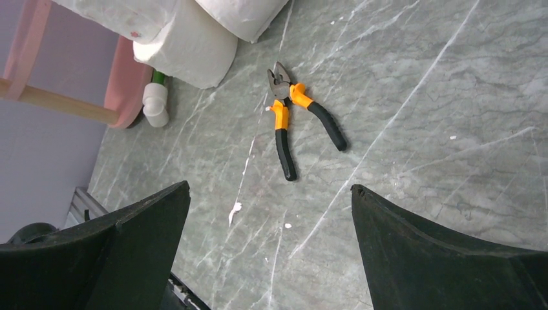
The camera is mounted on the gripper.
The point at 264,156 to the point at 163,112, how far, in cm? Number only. 23.8
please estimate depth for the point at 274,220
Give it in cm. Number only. 30.6
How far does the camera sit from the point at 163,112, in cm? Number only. 47.3
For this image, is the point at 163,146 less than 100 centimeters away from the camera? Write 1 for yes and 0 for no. 1
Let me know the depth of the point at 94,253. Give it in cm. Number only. 7.4
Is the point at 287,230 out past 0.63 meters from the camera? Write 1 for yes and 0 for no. 0
